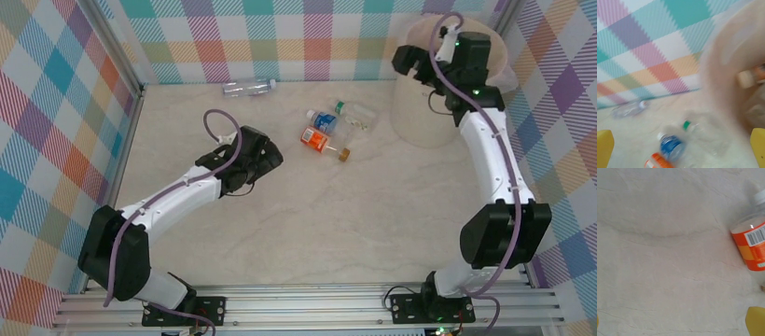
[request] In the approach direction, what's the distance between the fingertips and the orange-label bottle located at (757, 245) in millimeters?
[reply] 152
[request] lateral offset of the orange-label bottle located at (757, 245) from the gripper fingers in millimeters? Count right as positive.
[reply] 139
